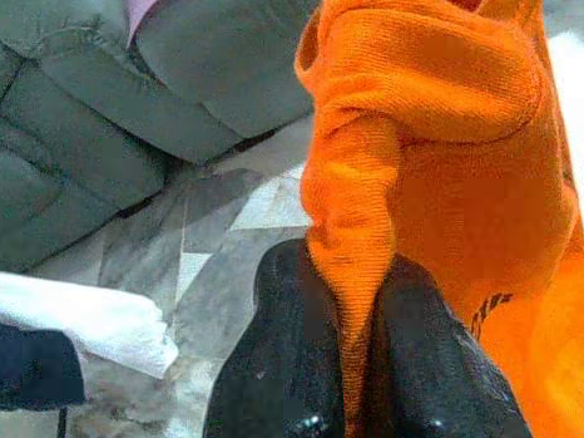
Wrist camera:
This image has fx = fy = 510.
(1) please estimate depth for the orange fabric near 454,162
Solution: 10.4 centimetres
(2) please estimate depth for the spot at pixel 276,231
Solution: 107.8 centimetres
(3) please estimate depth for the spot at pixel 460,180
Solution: 10.8 centimetres
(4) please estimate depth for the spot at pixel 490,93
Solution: 8.9 centimetres
